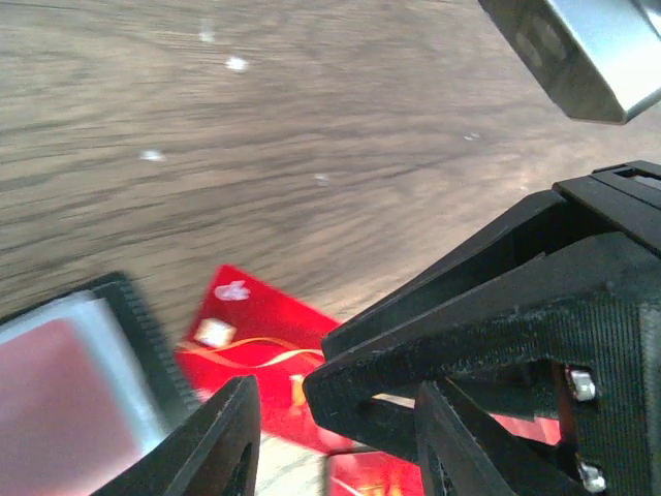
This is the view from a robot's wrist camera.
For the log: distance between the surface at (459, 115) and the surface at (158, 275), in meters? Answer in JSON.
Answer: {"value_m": 0.209}
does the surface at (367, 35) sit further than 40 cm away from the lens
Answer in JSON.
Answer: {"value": false}
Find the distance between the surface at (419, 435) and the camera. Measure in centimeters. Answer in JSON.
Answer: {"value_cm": 9.5}
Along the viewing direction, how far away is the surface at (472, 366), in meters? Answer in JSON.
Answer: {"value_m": 0.078}
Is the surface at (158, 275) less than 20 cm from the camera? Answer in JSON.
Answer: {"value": true}
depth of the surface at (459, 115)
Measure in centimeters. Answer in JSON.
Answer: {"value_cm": 26.3}
